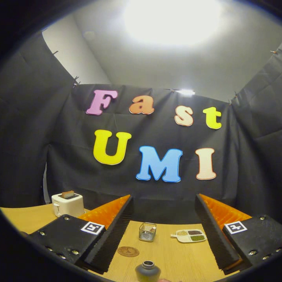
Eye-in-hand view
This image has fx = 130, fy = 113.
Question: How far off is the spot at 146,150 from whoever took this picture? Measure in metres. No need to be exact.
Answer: 0.97 metres

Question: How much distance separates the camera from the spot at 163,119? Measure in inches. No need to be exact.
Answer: 42 inches

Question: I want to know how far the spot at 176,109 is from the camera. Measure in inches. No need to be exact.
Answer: 43 inches

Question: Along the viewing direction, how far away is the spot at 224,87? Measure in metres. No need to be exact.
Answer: 2.24 metres

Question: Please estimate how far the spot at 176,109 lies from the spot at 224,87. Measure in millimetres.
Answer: 2211 millimetres

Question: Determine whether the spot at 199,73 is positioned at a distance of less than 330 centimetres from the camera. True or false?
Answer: True

